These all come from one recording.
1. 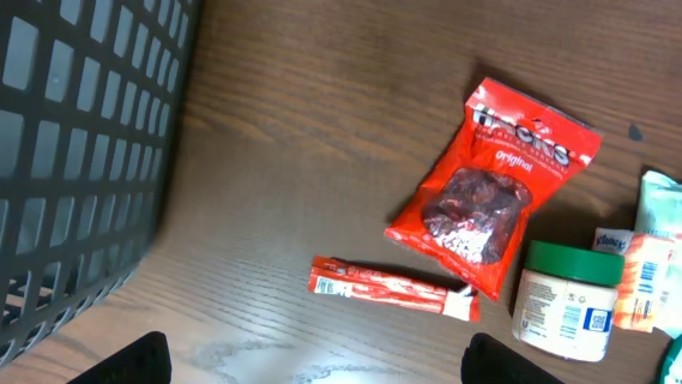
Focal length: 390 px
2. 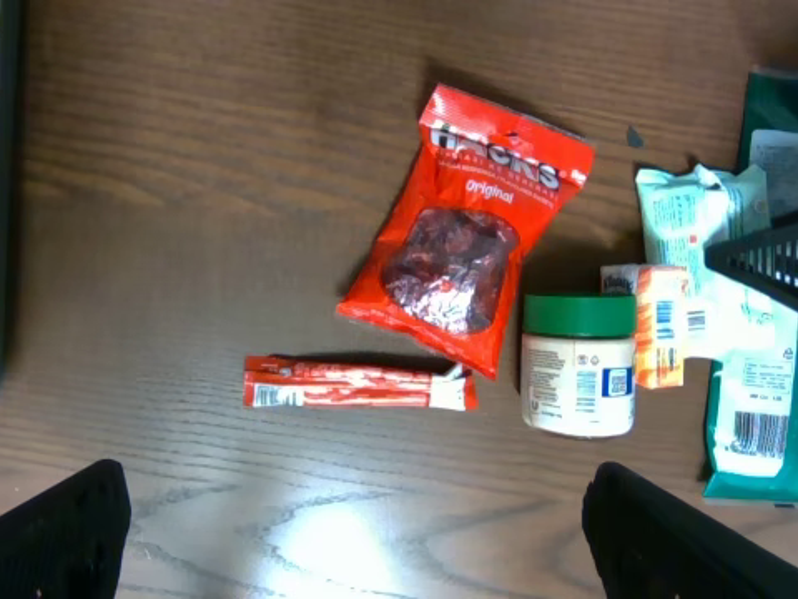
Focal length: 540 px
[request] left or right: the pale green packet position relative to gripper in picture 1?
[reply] right
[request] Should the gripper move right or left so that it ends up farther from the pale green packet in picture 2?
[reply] left
